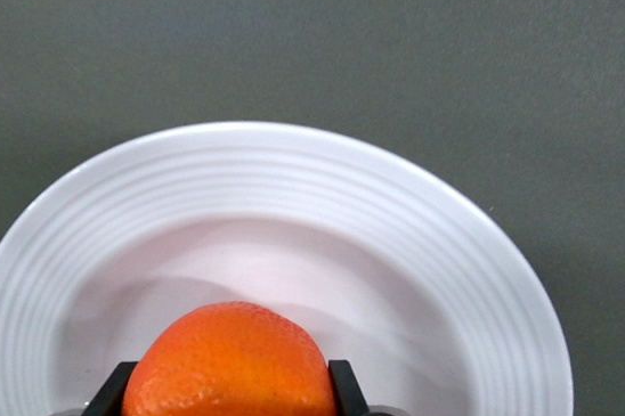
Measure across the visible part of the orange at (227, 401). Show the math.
Real size: about 6.2 cm
Endpoints: (123, 401), (333, 401)
Size in the image = 333 - 123 = 210 px
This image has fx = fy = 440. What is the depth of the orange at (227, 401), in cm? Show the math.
Distance from the camera = focal length * real size / size in the image = 440 * 6.2 / 210 = 13.0 cm
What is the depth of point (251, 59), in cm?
15.3
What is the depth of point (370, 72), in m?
0.150
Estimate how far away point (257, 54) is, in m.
0.152
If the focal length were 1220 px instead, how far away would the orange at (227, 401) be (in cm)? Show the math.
Distance from the camera = focal length * real size / size in the image = 1220 * 6.2 / 210 = 36.0 cm
